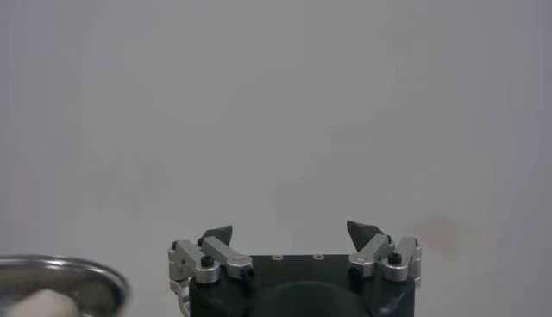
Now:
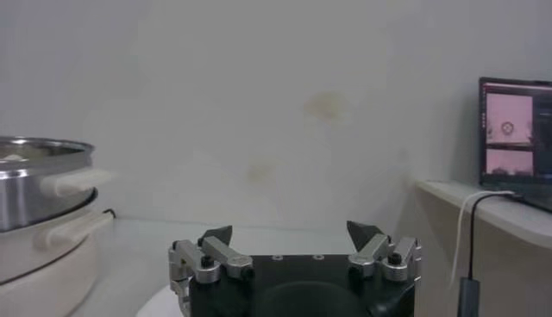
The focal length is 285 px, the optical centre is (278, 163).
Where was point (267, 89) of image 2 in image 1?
[351, 200]
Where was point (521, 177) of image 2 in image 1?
out of view
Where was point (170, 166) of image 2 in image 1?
hidden
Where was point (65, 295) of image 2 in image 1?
out of view
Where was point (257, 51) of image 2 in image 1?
[340, 154]
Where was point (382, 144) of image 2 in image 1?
[526, 294]
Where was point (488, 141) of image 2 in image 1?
out of view
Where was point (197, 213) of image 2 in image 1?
out of view
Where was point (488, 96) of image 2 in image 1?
out of view
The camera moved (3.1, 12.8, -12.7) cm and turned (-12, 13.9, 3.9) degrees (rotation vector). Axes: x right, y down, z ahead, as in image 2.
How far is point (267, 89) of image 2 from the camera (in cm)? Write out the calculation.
Match in image 1: (351, 200)
Lens distortion: small
Without the rotation = (351, 200) rotated by (12, -13.9, -3.9) degrees = (280, 137)
Parallax in y = 137 - 89 = 48 px
Pixels from centre = 137 - 163 = -26 px
Depth = (focal length · move down - pixels from centre · move ahead) / parallax = (285 · 12.8 - (-26) · (-12.7)) / 48 = (3648 - 330.2) / 48 = 3317.8 / 48 = 69.1 cm
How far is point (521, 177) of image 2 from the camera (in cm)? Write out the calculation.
Match in image 1: out of view, so can't triangulate
Depth ≈ 63.3 cm
